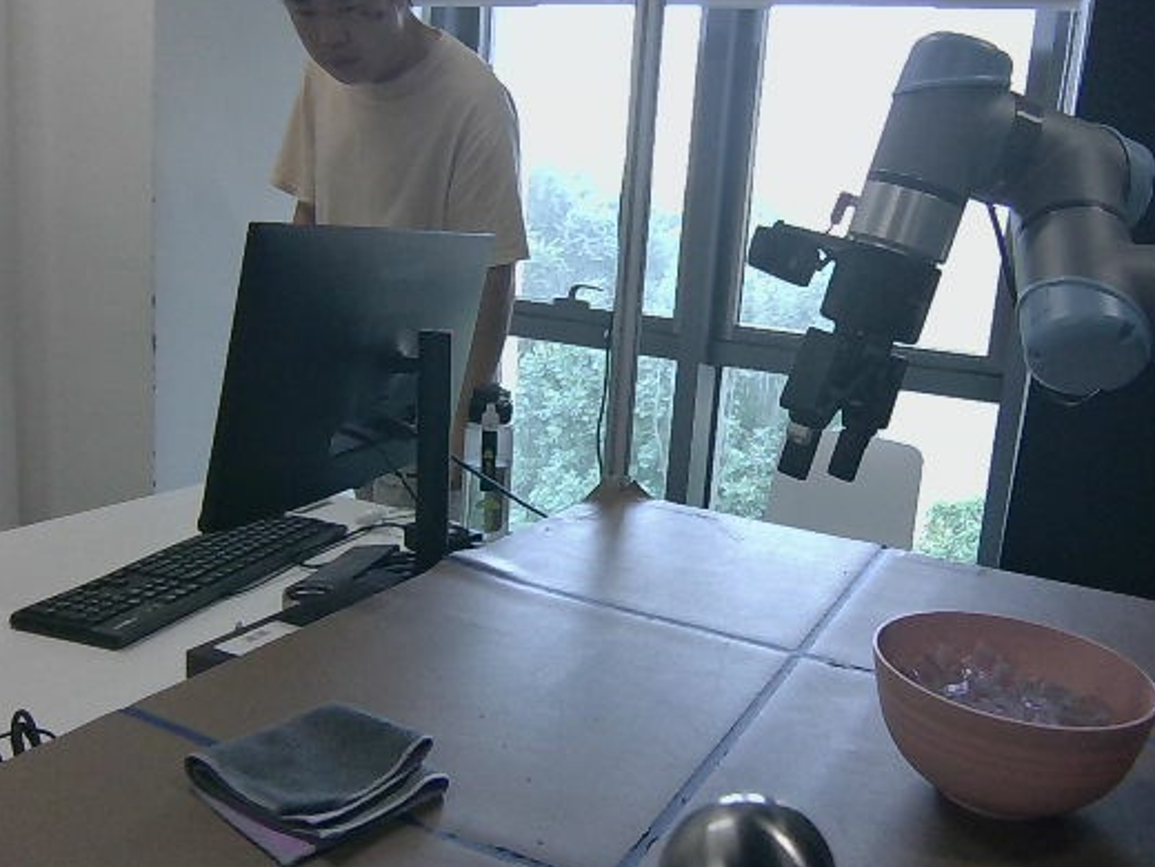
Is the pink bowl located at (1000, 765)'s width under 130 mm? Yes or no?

No

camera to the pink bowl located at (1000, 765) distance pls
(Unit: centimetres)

Roughly 66.0 cm

